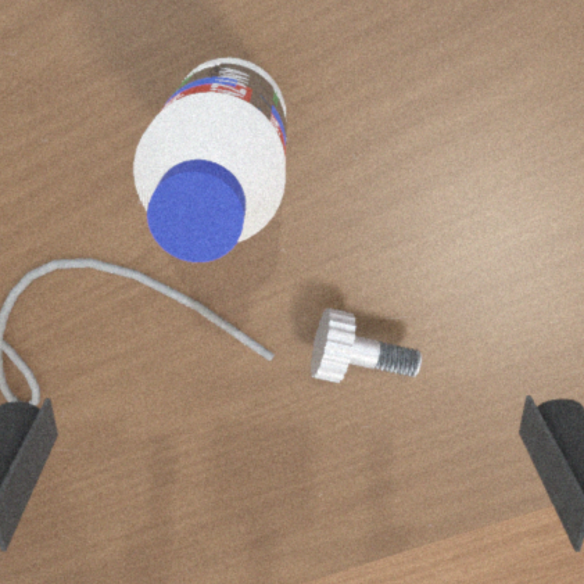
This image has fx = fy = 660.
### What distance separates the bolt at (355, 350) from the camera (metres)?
Roughly 0.353 m.

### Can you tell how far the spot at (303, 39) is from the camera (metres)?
Roughly 0.303 m.

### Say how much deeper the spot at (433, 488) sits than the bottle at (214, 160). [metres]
Roughly 0.222 m.

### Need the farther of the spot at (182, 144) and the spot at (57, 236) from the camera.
The spot at (57, 236).

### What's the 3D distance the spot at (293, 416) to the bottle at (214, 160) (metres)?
Roughly 0.229 m.

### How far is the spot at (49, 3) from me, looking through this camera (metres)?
Roughly 0.295 m.

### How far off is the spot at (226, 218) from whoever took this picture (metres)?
Roughly 0.203 m.

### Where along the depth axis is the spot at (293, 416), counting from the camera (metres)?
Roughly 0.406 m.

